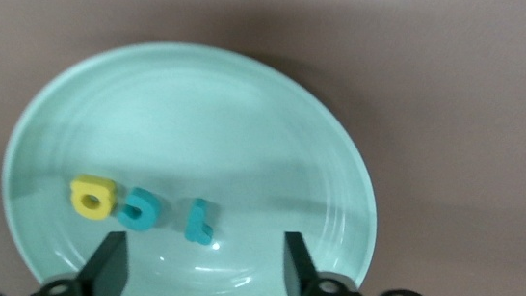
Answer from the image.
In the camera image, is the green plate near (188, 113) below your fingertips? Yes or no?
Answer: no
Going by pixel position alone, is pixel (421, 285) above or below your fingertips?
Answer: below
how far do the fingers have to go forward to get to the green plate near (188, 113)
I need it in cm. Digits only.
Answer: 4.0
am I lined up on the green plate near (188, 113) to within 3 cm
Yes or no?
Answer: no
